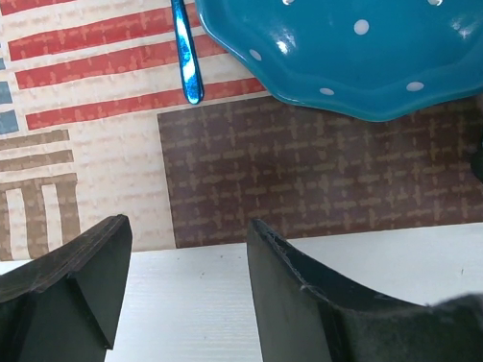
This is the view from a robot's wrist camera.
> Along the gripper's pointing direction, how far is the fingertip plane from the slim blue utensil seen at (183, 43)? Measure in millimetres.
112 millimetres
